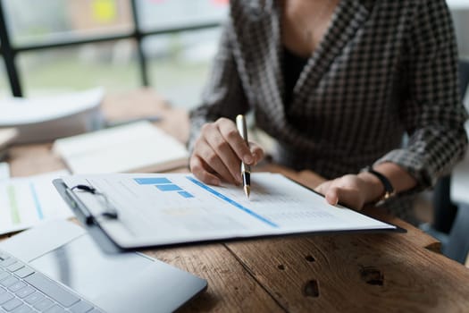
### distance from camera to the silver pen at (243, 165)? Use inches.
30.3 in

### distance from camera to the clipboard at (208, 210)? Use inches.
25.8 in

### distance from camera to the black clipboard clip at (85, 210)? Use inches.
24.1 in

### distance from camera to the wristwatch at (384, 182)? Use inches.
32.3 in

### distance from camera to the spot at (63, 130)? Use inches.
44.6 in

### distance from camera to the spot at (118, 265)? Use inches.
27.5 in

